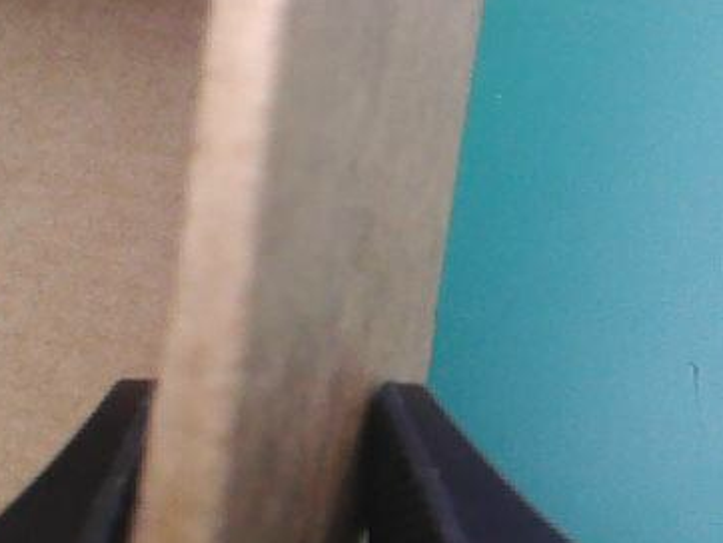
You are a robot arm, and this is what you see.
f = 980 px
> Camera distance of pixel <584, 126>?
It's roughly 446 mm from the lens.
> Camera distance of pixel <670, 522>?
It's roughly 366 mm from the lens.
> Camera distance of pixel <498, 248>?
It's roughly 432 mm from the lens.
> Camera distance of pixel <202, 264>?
It's roughly 71 mm from the lens.
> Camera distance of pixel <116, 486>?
It's roughly 92 mm from the lens.
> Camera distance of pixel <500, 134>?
It's roughly 458 mm from the lens.
